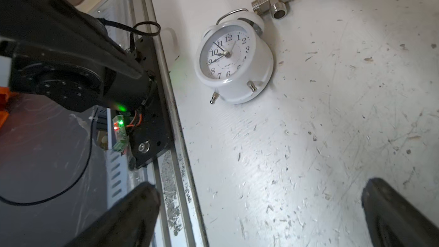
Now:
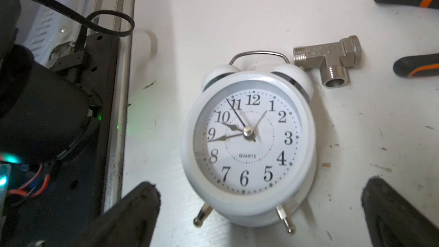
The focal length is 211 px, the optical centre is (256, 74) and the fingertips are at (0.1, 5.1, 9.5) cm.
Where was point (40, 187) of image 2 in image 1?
[139, 120]
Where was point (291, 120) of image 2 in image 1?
[248, 40]
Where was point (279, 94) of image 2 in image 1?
[240, 29]
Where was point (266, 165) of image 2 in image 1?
[237, 65]
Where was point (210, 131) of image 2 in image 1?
[209, 61]
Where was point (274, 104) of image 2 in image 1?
[239, 36]
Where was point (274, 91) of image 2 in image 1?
[238, 29]
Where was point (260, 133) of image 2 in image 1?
[233, 52]
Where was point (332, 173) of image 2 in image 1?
[284, 65]
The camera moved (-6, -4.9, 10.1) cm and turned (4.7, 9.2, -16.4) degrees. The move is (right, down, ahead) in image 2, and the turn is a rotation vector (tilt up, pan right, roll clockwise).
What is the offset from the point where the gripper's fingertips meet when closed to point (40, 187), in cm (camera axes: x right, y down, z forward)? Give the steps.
Same point in image 1: (139, 120)
Lens distortion: small
Corrected for the turn = (139, 120) rotated by (-4.7, -9.2, 16.4) degrees = (75, 100)
Parallax in y = 100 - 187 = -87 px
Pixels from centre = 100 - 74 = 26 px
Depth = (focal length · move down - pixels from centre · move ahead) / parallax = (211 · (-4.9) - 26 · 10.1) / (-87) = (-1033.9 - 262.6) / (-87) = -1296.5 / (-87) = 14.9 cm
Right of the camera ≈ -15.3 cm
Down from the camera ≈ 7.5 cm
From the fingertips = (right, down, depth) - fingertips = (-15.3, 7.5, 14.9) - (0.1, 5.1, 9.5) = (-15.4, 2.4, 5.4) cm
Between the fingers? no
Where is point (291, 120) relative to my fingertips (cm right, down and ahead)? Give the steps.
Same point in image 1: (248, 40)
Lens distortion: small
Corrected for the turn = (248, 40) rotated by (-4.7, -9.2, 16.4) degrees = (222, 51)
Parallax in x = 222 - 291 = -69 px
Pixels from centre = 222 - 256 = -34 px
Depth = (focal length · move right - pixels from centre · move ahead) / parallax = (211 · (-6) - (-34) · 10.1) / (-69) = (-1266 - (-343.4)) / (-69) = -922.6 / (-69) = 13.4 cm
Right of the camera ≈ 2.2 cm
Down from the camera ≈ 2.7 cm
From the fingertips = (right, down, depth) - fingertips = (2.2, 2.7, 13.4) - (0.1, 5.1, 9.5) = (2.1, -2.4, 3.9) cm
Between the fingers? no
